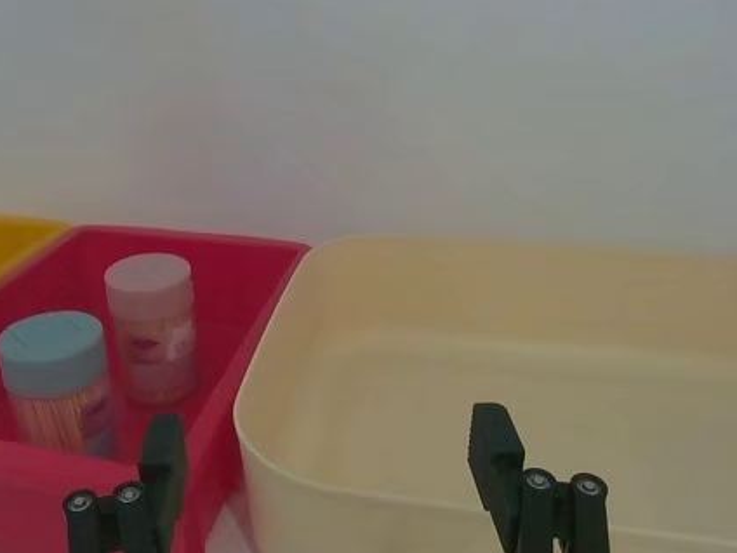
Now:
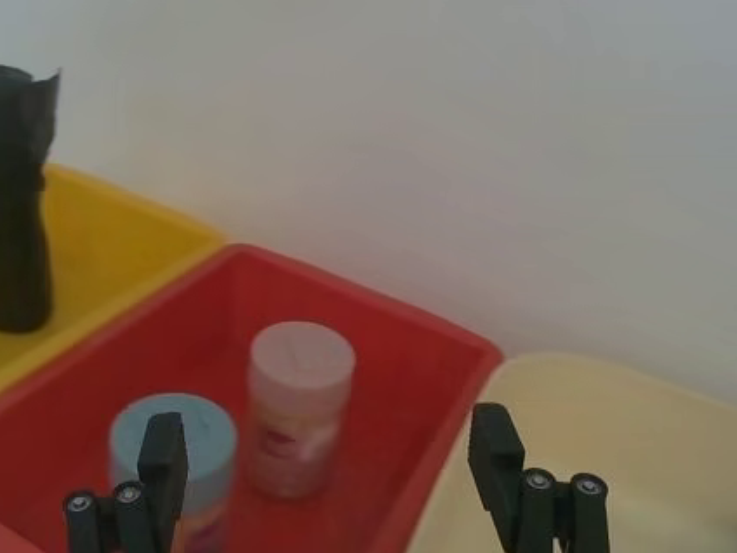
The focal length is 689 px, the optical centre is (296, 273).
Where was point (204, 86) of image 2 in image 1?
[19, 108]
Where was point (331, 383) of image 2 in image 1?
[176, 282]
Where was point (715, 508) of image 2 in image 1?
[502, 325]
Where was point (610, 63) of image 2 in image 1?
[333, 9]
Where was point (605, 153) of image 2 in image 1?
[351, 80]
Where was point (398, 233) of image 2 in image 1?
[216, 191]
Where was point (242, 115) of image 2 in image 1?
[59, 126]
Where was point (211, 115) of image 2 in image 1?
[32, 133]
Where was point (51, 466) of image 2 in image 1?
out of view
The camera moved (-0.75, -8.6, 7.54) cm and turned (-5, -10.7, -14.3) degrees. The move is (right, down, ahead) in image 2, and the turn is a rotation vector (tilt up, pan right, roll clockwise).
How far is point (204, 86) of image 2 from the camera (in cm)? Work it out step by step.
Match in image 1: (19, 108)
Lens distortion: small
Without the rotation = (19, 108) rotated by (5, 10.7, 14.3) degrees = (207, 6)
Parallax in y = 6 − 86 = -80 px
Pixels from centre = 6 − 273 = -267 px
Depth = (focal length × move down − pixels from centre × move ahead) ÷ parallax = (689 × (-8.6) − (-267) × 7.54) ÷ (-80) = (-5925.4 − (-2013.18)) ÷ (-80) = -3912.22 ÷ (-80) = 48.9 cm
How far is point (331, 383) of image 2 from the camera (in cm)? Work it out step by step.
Match in image 1: (176, 282)
Lens distortion: small
Without the rotation = (176, 282) rotated by (5, 10.7, 14.3) degrees = (313, 209)
Parallax in y = 209 − 383 = -174 px
Pixels from centre = 209 − 273 = -64 px
Depth = (focal length × move down − pixels from centre × move ahead) ÷ parallax = (689 × (-8.6) − (-64) × 7.54) ÷ (-174) = (-5925.4 − (-482.56)) ÷ (-174) = -5442.84 ÷ (-174) = 31.3 cm
